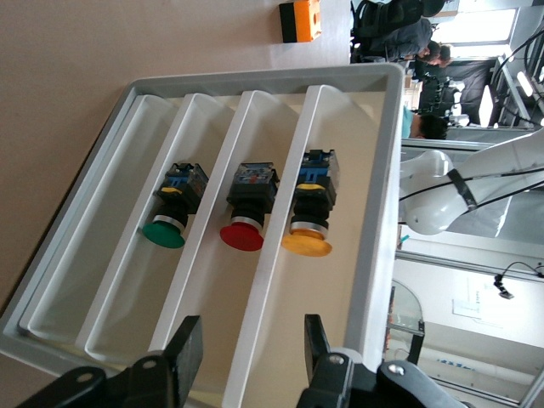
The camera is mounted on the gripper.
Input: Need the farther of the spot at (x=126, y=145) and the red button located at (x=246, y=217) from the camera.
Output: the spot at (x=126, y=145)
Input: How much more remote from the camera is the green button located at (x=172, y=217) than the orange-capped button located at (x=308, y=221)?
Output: around 5.6cm
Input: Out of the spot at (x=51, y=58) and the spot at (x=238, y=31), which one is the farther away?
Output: the spot at (x=238, y=31)
